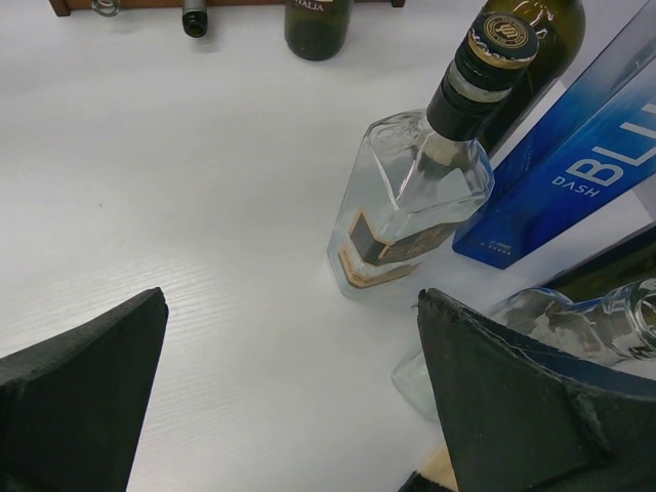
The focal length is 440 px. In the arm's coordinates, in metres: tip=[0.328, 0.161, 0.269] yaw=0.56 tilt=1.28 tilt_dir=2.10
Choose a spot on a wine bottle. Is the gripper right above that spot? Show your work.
Wine bottle: pixel (555, 28)
Where the gripper would land: (264, 379)
Offset right in the image ≈ 0.176 m
Offset up in the image ≈ 0.198 m
Image right, in the arm's axes = (cos(yaw), sin(yaw)) = (cos(0.56), sin(0.56)) = (0.847, 0.531)
Image up, in the arm's axes = (-sin(yaw), cos(yaw)) = (-0.531, 0.847)
Move = offset right × image right + offset up × image up = 0.176 × (0.847, 0.531) + 0.198 × (-0.531, 0.847) = (0.044, 0.261) m
Target = tip + move = (0.328, 0.161) + (0.044, 0.261) = (0.372, 0.422) m
Length of the move = √(0.044² + 0.261²) = 0.265 m
Lined up (within 0.02 m)? 0.265 ≥ 0.02, so no
